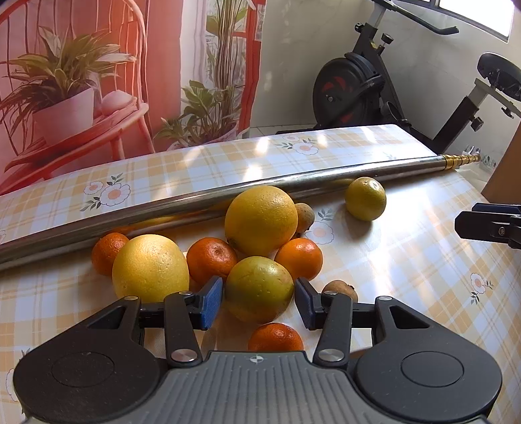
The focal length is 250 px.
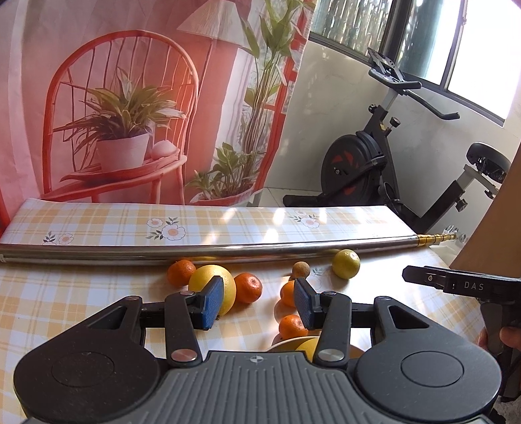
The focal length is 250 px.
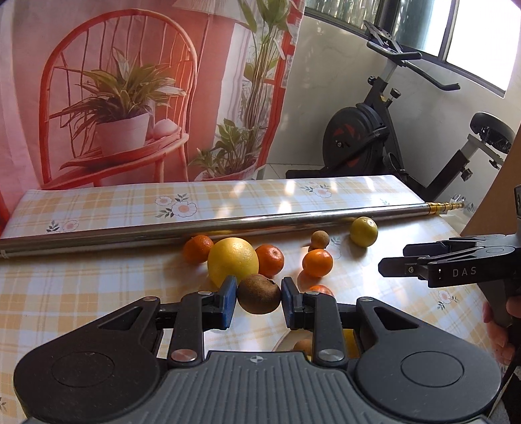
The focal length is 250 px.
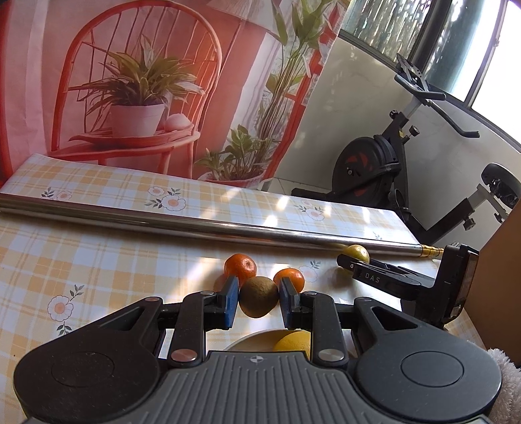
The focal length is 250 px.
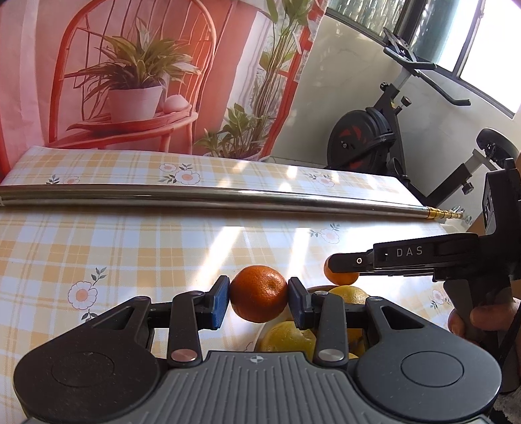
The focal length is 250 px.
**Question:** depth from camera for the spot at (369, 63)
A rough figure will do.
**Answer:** 127 cm

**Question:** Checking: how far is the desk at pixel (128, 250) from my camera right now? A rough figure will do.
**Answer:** 23 cm

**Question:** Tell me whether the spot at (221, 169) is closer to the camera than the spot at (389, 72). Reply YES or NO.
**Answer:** YES

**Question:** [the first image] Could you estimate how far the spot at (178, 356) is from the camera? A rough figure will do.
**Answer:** 6 cm

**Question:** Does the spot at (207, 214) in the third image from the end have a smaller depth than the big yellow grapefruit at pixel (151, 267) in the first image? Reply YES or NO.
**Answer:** NO

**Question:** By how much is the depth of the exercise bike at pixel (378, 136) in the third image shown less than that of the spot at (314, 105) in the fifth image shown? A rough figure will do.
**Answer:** 33 cm

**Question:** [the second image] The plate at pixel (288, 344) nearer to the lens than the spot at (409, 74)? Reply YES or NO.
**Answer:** YES

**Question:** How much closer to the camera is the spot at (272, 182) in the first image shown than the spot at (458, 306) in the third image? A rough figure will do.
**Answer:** 5 cm

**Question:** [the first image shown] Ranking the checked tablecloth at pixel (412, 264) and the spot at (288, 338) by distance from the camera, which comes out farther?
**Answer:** the checked tablecloth at pixel (412, 264)

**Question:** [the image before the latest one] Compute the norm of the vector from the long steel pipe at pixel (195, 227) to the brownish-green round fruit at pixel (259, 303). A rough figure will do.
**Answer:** 20 cm

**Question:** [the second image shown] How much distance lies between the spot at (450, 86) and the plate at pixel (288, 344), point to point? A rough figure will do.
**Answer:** 163 cm

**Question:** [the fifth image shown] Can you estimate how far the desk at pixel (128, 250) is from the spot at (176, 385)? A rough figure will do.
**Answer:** 22 cm

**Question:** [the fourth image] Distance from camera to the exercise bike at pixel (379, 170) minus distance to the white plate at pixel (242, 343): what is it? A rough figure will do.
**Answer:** 93 cm

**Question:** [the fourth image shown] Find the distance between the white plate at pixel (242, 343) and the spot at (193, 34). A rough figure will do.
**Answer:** 60 cm

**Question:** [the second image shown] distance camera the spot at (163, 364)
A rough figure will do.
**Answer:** 6 cm

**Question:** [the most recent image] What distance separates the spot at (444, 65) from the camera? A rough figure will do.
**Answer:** 104 cm

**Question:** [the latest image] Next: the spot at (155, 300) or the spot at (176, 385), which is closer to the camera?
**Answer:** the spot at (176, 385)

